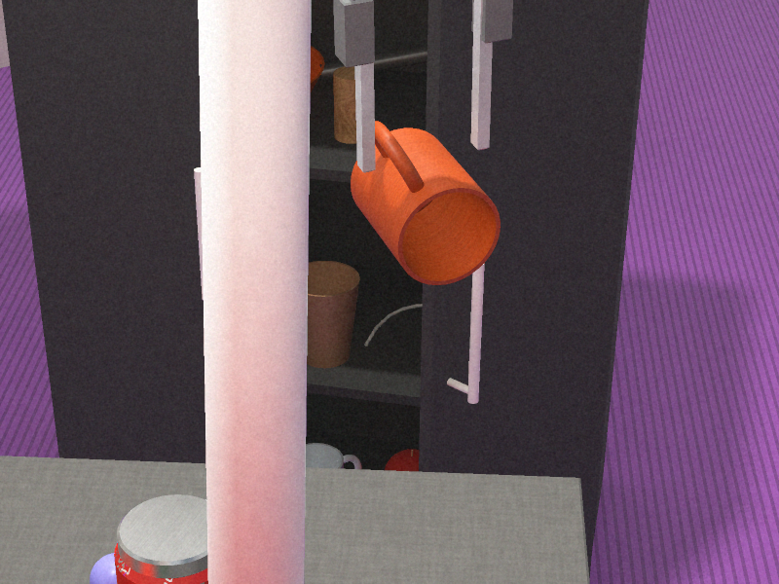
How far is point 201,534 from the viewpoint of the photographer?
3.397 ft

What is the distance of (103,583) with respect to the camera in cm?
113.1

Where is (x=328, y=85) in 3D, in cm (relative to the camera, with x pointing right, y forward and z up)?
(-7.9, 200.2, 26.8)

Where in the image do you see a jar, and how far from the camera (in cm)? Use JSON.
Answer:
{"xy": [164, 542], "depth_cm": 102.8}

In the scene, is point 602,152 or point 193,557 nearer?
point 193,557

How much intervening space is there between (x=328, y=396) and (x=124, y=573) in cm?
130.9

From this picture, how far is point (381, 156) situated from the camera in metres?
1.004

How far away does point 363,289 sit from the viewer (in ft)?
7.050

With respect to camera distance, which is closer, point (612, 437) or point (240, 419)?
point (240, 419)

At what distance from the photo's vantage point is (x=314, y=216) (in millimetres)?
2183

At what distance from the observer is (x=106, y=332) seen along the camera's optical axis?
1892 mm

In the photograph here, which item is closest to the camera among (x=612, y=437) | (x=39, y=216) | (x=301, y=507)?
(x=301, y=507)

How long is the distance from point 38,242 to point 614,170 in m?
0.717

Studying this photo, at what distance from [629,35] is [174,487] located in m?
0.685

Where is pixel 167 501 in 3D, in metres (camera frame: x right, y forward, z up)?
(-0.153, 1.066, -0.145)

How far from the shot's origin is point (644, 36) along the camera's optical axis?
6.207 feet

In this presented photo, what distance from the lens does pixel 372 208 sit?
99.7 centimetres

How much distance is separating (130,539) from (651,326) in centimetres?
176.0
